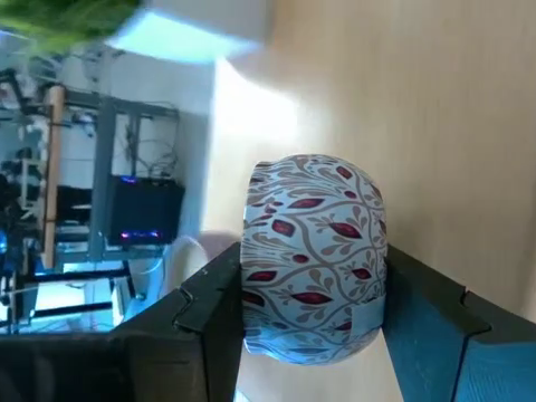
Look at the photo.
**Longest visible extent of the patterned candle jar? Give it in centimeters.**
I'd say 5.7 centimeters.

